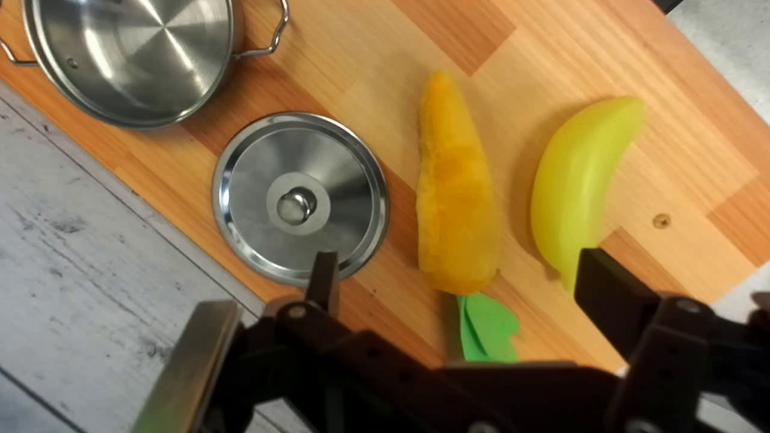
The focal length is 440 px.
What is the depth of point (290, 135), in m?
0.234
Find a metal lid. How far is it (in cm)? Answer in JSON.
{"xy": [301, 191], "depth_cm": 24.0}
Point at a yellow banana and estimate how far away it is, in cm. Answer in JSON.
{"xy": [592, 139], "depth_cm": 19.4}
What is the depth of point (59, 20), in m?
0.209
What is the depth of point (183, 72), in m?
0.227
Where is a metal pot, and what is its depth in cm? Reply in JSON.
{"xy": [135, 56], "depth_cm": 22.5}
